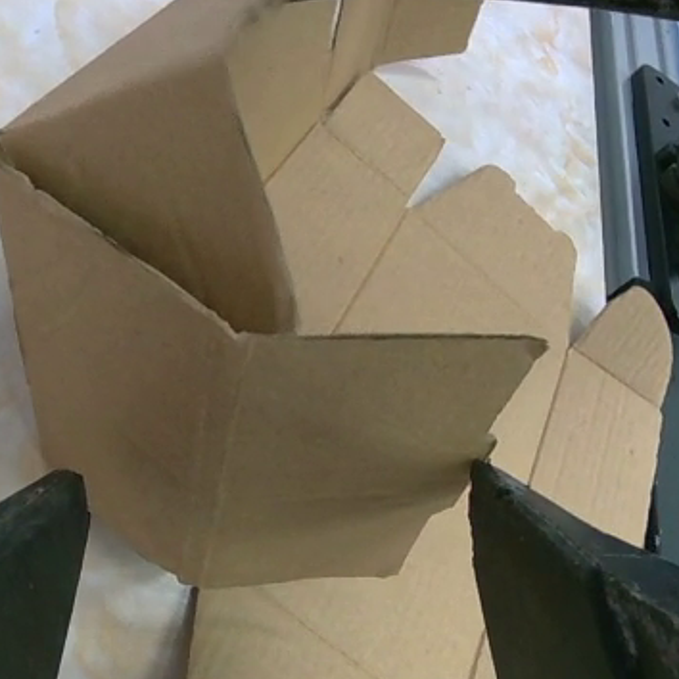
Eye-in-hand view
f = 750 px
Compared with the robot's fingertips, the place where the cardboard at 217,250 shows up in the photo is higher.
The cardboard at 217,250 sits 56 millimetres from the gripper's fingertips.
